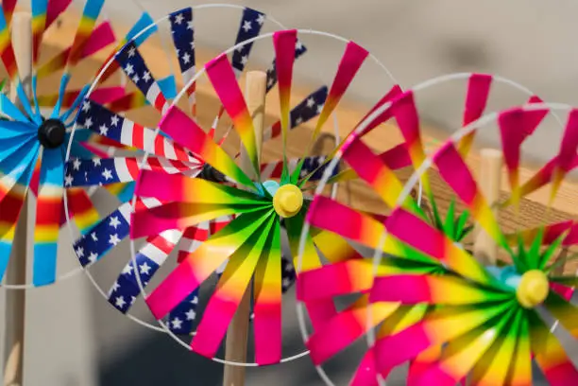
Input: Looking at this picture, how long is the rainbow striped blade seen at (x=337, y=89)? A rough figure will do.
Output: 4 inches end to end.
Input: What's the minimum gripper opening that fits around the pinwheel seen at (x=165, y=162)? A rough figure will do.
Output: It measures about 9 inches.
Input: How wide should I open the fingers to get around the pinwheel hub cap seen at (x=533, y=289)? A rough figure will do.
Output: My estimate is 1 inch.
Input: I want the one farther from the camera, the wooden stick seen at (x=492, y=198) or the pinwheel seen at (x=165, y=162).
Output: It would be the pinwheel.
Input: If I'm looking through this camera, how far away is the rainbow striped blade seen at (x=337, y=89)? A rough figure will do.
Output: It's roughly 37 inches from the lens.
Input: Say the depth of the pinwheel hub cap seen at (x=533, y=289). A rough figure will do.
Output: 32 inches.
